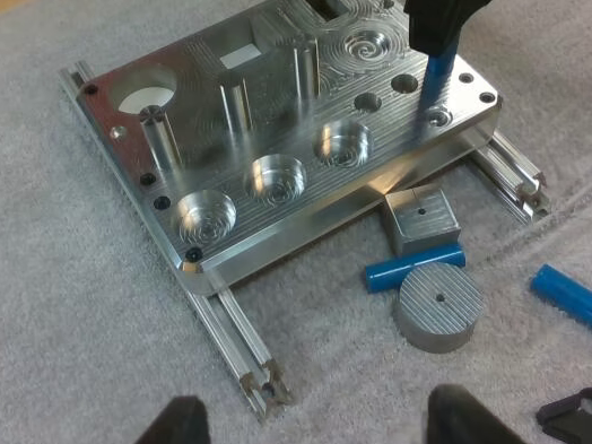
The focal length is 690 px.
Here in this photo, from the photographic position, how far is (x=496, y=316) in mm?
443

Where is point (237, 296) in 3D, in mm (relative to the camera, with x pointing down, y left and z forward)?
(50, 39, 461)

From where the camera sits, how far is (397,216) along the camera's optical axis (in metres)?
0.454

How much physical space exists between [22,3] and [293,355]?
0.432 metres

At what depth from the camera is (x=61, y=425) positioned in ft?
1.379

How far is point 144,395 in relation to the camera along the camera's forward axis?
1.402 ft

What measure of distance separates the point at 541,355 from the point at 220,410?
200 millimetres

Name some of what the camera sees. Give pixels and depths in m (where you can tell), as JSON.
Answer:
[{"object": "bright blue cylinder", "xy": [441, 62]}, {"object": "metal fixture", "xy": [243, 93], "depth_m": 0.436}, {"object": "grey disc", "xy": [440, 305], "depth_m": 0.418}, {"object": "small metal block", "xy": [418, 218], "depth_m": 0.453}]

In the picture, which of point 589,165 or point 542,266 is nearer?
point 542,266

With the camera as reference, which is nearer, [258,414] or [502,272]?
[258,414]

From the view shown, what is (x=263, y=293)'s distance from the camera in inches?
18.15

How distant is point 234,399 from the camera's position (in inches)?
16.63

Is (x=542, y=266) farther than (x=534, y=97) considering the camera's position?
No

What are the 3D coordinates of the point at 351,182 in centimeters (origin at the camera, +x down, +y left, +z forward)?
(-2.5, -3.6, 43.8)

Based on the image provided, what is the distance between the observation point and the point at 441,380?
1.385 ft

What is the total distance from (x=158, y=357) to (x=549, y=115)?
1.111ft

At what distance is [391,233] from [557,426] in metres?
0.155

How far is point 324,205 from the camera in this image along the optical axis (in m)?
0.436
